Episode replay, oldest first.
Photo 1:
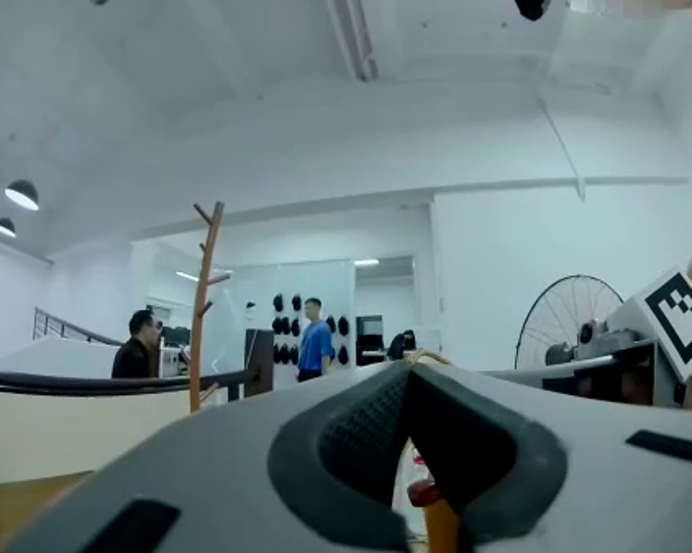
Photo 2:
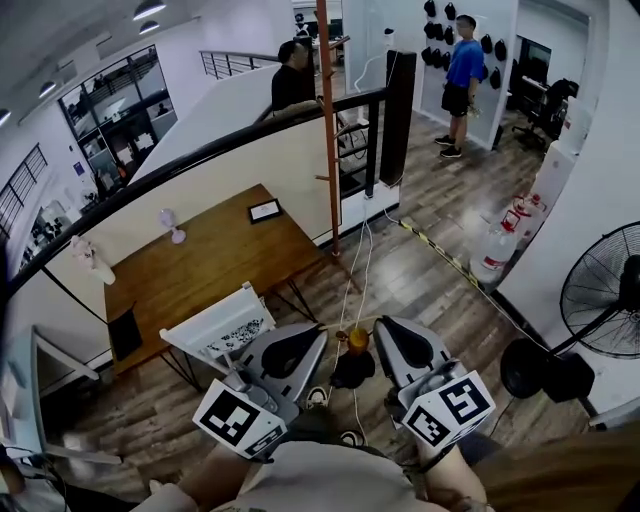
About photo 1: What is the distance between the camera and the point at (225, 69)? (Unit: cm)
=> 191
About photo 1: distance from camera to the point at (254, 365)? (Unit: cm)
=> 169
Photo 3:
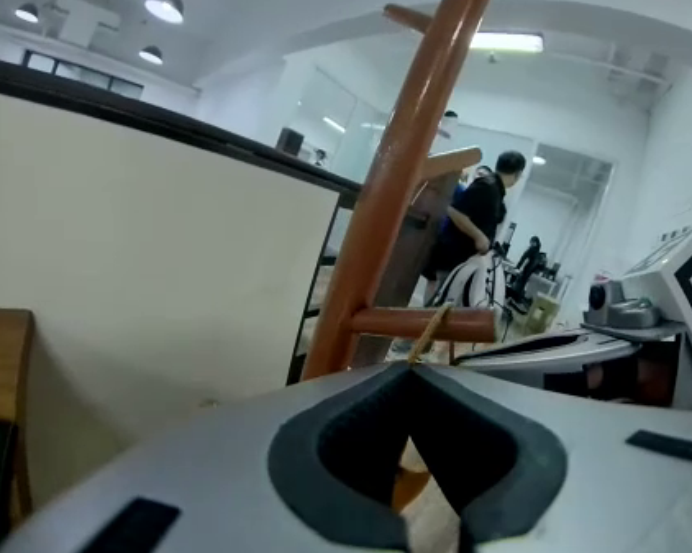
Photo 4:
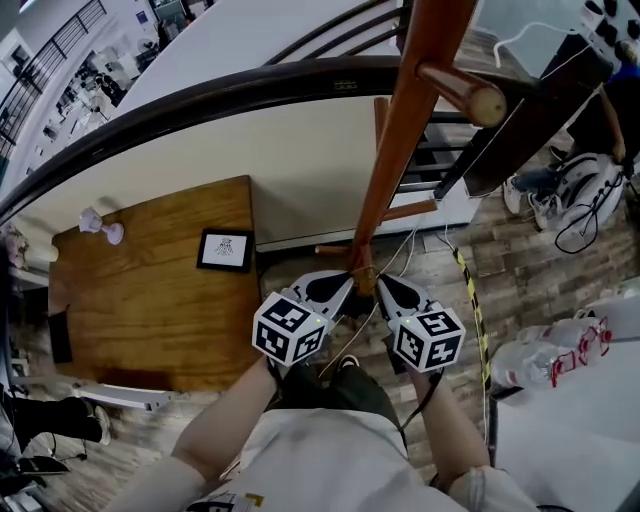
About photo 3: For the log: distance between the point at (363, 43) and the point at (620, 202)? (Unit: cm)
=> 380
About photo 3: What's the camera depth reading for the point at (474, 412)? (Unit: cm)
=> 6
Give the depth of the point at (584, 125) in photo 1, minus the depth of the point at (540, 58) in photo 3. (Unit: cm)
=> -50
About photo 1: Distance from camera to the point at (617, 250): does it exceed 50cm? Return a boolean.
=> true
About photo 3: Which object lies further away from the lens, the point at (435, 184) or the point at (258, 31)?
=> point at (258, 31)
